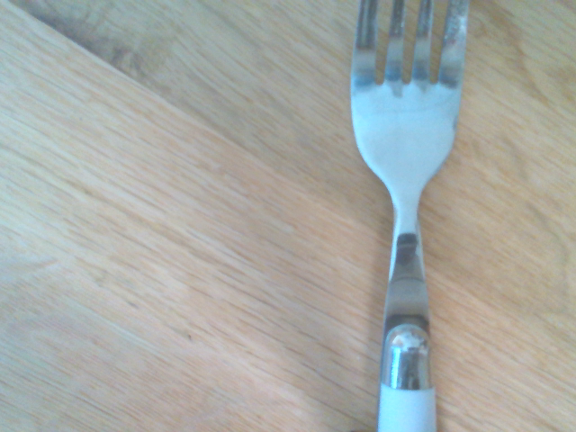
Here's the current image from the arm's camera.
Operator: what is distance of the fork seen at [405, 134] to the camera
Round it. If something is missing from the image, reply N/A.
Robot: around 5 inches
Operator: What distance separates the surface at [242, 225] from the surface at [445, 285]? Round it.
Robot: around 2 inches
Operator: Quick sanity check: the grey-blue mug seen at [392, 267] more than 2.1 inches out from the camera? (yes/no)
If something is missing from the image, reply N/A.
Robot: N/A
